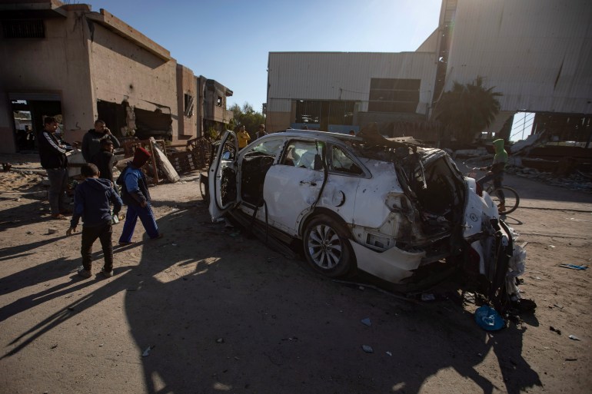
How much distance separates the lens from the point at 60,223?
5188mm

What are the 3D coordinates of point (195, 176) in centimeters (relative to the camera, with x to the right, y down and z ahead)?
(-367, -76, 1060)

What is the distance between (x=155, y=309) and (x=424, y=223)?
117 inches

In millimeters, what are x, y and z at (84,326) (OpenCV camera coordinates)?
(-1909, 1171, 2615)

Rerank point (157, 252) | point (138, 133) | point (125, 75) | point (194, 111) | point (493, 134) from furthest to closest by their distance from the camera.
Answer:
point (493, 134), point (194, 111), point (138, 133), point (125, 75), point (157, 252)

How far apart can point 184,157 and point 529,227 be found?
10.7 m

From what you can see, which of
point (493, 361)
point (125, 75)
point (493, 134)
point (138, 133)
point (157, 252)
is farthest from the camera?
point (493, 134)

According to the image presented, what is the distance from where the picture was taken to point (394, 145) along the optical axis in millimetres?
3545

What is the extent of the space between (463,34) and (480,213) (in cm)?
2990

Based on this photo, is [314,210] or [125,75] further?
[125,75]

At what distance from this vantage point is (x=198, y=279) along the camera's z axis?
11.7 ft

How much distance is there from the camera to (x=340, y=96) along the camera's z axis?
1089 inches

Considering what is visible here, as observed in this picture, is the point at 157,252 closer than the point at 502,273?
No

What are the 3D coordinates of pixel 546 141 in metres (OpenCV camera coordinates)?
(16.59, -3.67, 19.23)

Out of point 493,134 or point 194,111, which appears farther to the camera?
point 493,134

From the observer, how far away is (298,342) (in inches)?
101

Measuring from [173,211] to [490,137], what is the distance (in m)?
30.1

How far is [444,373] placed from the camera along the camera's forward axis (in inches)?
91.0

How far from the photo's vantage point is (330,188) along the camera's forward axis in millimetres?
3547

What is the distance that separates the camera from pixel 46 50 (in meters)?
10.8

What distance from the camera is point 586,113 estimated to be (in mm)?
25250

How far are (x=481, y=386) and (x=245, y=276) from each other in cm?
255

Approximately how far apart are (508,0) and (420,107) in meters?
11.0
